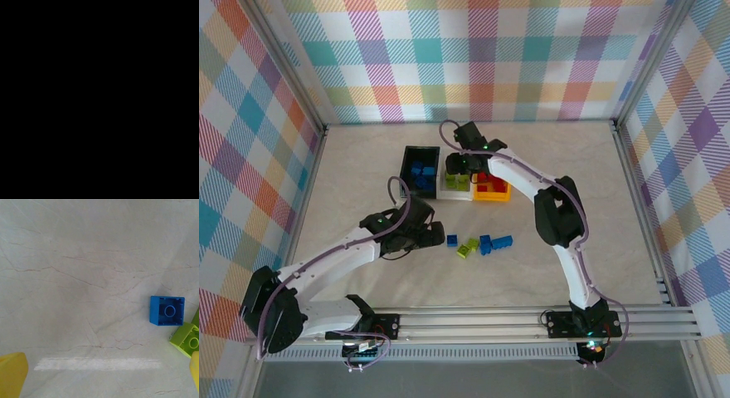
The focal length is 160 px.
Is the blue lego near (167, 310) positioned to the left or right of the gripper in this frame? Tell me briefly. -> It's right for the blue lego near (167, 310).
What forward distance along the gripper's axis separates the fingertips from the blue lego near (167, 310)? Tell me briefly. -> 89 mm forward.
